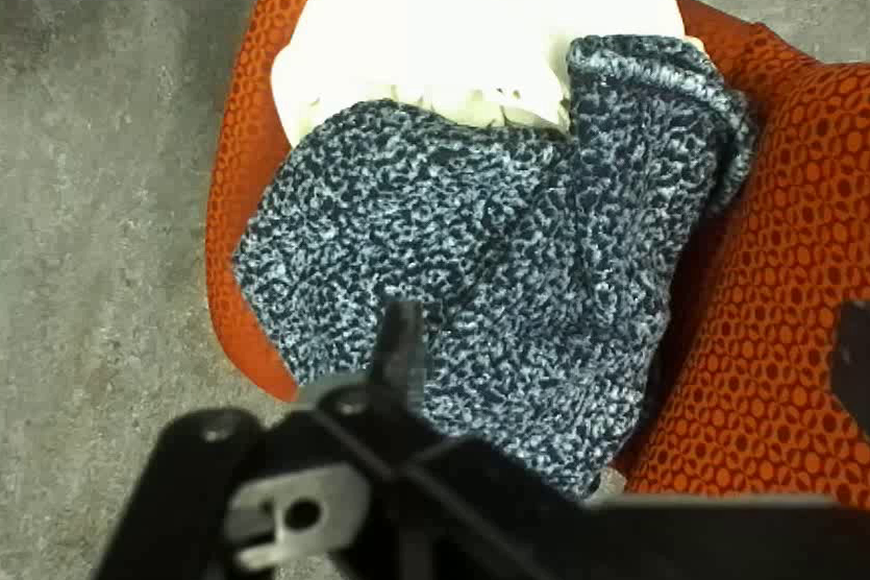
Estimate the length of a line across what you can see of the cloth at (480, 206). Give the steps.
Real span ≈ 31.3 cm
Edge pixels: (313, 131), (667, 291)
Apparent span = sqrt((667 - 313)^2 + (291 - 131)^2) = 388 px
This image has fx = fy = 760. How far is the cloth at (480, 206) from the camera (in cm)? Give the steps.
Distance = focal length * real span / apparent span = 760 * 31.3 / 388 = 61.3 cm
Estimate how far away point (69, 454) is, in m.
1.394
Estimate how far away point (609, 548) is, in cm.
7.8
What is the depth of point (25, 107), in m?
1.189
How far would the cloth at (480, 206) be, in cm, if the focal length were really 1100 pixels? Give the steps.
Distance = focal length * real span / apparent span = 1100 * 31.3 / 388 = 88.7 cm
